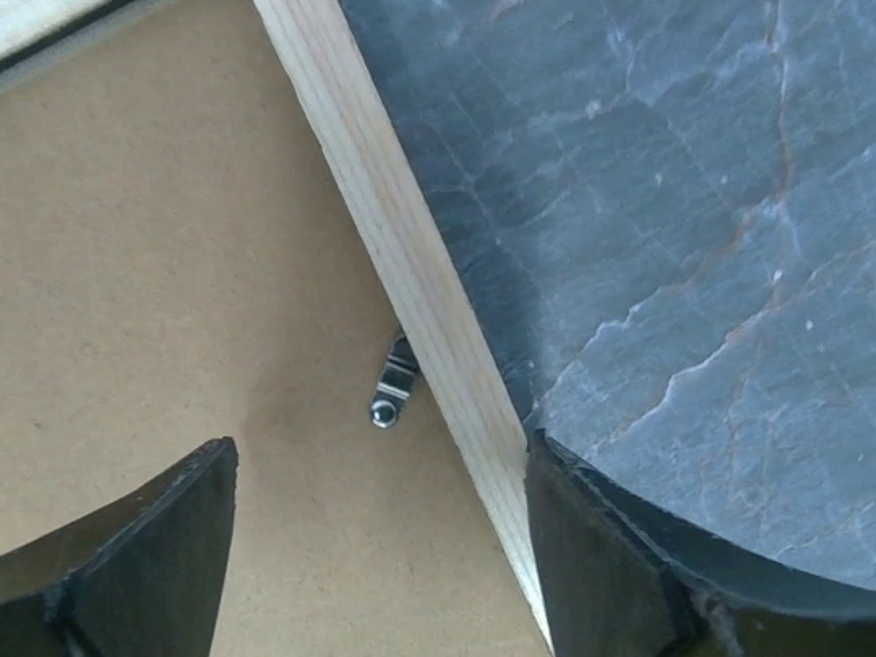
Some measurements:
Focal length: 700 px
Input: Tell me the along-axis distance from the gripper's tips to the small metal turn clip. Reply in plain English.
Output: 2.4 cm along the approach axis.
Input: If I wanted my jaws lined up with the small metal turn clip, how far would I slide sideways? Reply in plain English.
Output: 0.5 cm right, roughly.
